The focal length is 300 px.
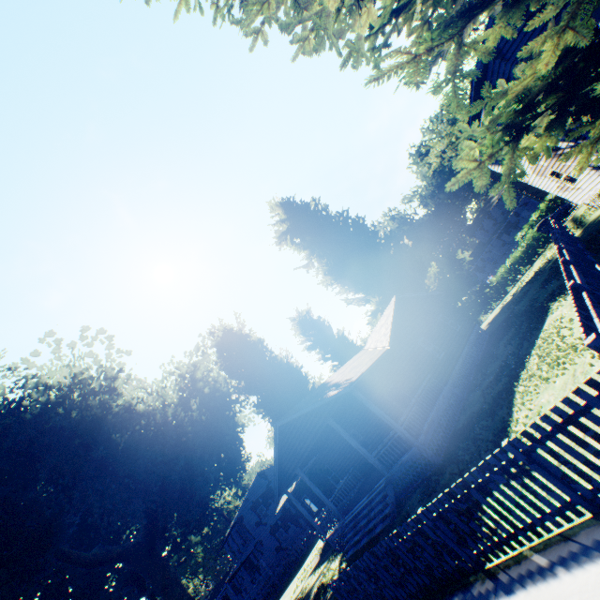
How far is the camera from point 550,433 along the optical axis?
4207mm

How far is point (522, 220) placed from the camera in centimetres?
5669

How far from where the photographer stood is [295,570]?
99.1 ft

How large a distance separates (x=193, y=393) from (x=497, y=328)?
25565 millimetres

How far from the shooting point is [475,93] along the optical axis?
46.0 feet

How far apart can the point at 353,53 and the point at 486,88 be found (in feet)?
12.4

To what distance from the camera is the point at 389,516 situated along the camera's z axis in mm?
13312

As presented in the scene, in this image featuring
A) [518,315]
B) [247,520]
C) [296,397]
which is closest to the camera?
[518,315]

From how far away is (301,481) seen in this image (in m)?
25.3

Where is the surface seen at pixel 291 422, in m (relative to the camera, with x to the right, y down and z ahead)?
(-0.49, 6.76, 16.58)

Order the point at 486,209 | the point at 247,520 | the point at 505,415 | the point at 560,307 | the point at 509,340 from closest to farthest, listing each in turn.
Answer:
the point at 505,415 → the point at 560,307 → the point at 509,340 → the point at 247,520 → the point at 486,209

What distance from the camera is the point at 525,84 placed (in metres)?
3.32

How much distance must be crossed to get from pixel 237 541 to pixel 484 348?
39.2m

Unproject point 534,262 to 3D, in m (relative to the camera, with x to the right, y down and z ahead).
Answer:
(21.93, -3.55, 28.02)

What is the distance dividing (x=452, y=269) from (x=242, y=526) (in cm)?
3822

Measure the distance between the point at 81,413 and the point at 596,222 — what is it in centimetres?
3386

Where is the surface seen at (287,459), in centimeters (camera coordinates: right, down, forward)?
(-75, 942, 1767)

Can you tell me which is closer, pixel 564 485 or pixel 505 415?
pixel 564 485

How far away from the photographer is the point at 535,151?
3635mm

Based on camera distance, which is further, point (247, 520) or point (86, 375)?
point (247, 520)

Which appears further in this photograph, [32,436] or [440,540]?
[32,436]

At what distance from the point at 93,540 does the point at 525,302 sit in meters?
39.1

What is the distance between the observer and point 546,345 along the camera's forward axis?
1032cm
